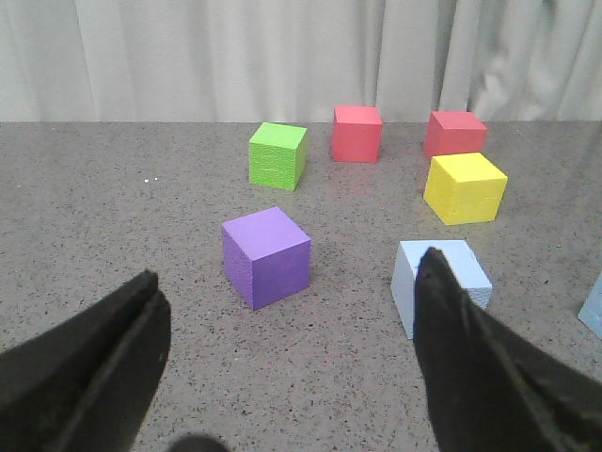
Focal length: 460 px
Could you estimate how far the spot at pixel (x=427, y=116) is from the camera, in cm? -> 77.3 cm.
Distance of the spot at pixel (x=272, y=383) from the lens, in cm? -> 35.1 cm.
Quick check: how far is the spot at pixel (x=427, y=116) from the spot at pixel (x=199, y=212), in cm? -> 43.5 cm.
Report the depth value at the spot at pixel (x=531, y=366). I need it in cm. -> 7.5 cm.
